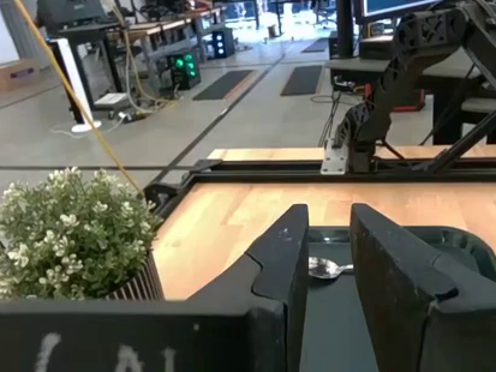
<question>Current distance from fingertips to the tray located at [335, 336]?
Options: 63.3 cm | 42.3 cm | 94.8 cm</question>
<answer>42.3 cm</answer>
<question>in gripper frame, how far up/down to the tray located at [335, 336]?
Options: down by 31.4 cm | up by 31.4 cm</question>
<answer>down by 31.4 cm</answer>
